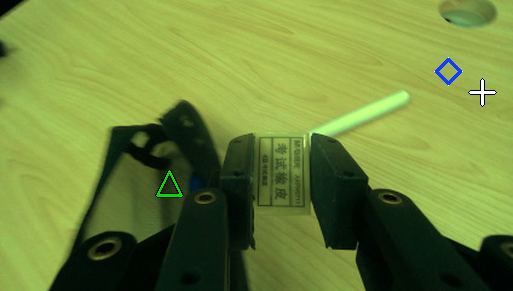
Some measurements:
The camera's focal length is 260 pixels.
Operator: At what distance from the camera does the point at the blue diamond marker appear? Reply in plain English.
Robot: Estimated at 23.5cm.
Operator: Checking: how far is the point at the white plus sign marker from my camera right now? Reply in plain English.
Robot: The depth is 22.1cm.
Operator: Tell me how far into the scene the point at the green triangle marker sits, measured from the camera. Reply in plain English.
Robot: 22.7cm or so.
